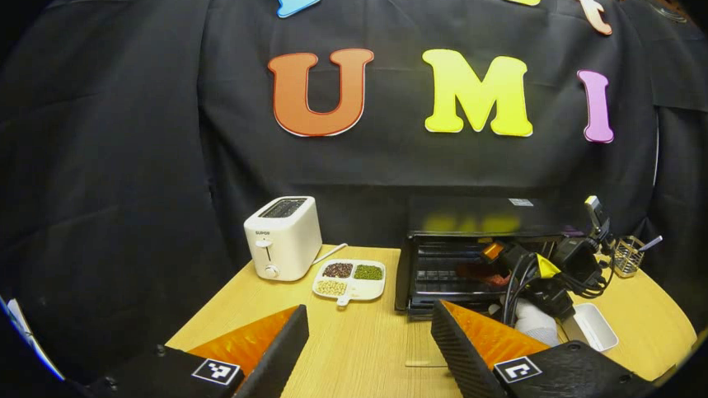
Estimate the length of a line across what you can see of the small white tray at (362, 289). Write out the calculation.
Real span: about 14.7 cm
Edges: (313, 281), (384, 284)
Span in pixels = sqrt((384 - 313)^2 + (284 - 281)^2) = 71 px
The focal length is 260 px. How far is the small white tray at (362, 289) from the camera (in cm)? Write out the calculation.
Distance from the camera = focal length * real span / span in pixels = 260 * 14.7 / 71 = 53.8 cm
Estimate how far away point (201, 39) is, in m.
0.552
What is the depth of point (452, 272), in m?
0.488
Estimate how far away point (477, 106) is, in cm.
66.7
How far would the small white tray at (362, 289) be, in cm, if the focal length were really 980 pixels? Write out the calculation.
Distance from the camera = focal length * real span / span in pixels = 980 * 14.7 / 71 = 202.9 cm
